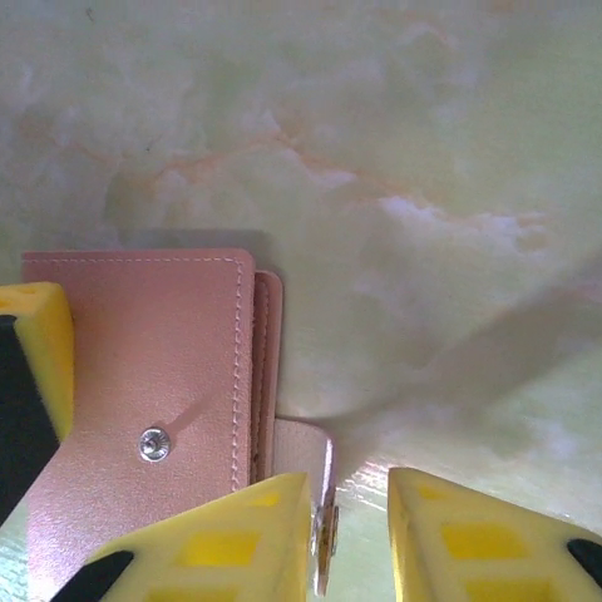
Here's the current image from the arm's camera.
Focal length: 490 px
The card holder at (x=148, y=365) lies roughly 75 millimetres from the fingertips.
